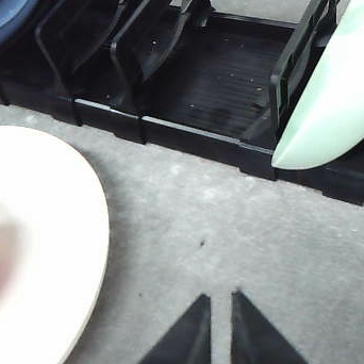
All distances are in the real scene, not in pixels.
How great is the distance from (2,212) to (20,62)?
0.12 m

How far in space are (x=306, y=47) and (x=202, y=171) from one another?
0.09 meters

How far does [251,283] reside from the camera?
0.809 feet

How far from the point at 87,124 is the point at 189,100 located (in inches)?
2.87

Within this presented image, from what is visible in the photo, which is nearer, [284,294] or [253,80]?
[284,294]

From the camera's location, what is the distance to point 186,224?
277 mm

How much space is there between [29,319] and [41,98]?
15.4 centimetres

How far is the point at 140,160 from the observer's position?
0.31 metres

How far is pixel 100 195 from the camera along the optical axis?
0.28 meters

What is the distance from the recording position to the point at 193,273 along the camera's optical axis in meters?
0.26

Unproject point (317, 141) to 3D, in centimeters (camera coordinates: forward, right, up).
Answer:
(17.7, 5.1, 1.5)

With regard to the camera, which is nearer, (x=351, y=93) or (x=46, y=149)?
(x=351, y=93)

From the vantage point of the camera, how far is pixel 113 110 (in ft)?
1.01

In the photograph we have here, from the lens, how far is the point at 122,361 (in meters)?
0.24

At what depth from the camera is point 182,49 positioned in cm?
33.8

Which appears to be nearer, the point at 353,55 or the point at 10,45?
the point at 353,55

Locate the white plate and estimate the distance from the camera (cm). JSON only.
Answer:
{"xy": [63, 217], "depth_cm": 30.0}

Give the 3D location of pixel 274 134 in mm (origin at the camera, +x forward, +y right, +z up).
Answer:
(265, 51, 26)
